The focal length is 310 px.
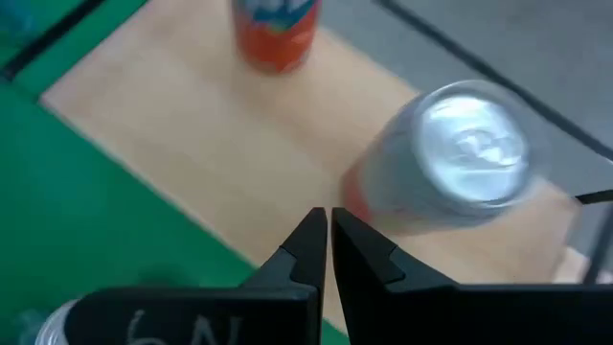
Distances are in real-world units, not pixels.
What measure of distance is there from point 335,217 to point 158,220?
1.069 ft

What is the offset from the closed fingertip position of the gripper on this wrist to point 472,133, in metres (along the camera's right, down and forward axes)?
(0.058, -0.033, 0.017)

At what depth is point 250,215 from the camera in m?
0.23

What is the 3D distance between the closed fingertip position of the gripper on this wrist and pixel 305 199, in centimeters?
12.8

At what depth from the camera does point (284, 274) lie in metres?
0.06

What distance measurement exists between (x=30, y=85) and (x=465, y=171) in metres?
0.49

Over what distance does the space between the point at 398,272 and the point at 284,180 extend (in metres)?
0.18

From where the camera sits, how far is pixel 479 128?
4.98 inches

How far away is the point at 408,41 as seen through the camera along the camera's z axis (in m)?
1.49

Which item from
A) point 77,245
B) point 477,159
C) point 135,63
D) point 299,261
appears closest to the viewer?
point 299,261

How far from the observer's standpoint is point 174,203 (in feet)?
0.74

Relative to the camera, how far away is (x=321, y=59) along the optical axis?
0.27 metres

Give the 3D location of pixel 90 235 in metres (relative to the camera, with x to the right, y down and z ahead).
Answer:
(-0.242, 0.074, 0.350)

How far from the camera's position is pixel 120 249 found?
0.35 metres

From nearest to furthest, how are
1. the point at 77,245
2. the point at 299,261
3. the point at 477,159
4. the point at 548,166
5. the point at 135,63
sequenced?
1. the point at 299,261
2. the point at 477,159
3. the point at 135,63
4. the point at 77,245
5. the point at 548,166

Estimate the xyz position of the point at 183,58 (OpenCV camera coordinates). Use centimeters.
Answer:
(-10.0, -9.2, 25.6)

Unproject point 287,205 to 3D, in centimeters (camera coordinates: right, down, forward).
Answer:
(-1.2, 2.6, 23.4)

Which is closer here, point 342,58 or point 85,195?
point 342,58

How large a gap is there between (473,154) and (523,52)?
6.114 feet

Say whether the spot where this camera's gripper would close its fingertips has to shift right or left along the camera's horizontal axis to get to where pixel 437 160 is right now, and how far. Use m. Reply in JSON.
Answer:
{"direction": "right", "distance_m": 0.043}

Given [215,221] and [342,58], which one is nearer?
[215,221]

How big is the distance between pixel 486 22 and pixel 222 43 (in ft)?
5.81

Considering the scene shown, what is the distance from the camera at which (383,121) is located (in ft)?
0.85

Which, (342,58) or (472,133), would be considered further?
(342,58)

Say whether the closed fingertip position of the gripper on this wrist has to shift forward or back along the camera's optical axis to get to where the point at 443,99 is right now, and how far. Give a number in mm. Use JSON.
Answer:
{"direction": "forward", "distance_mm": 24}

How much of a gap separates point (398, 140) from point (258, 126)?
0.13 m

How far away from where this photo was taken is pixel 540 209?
256mm
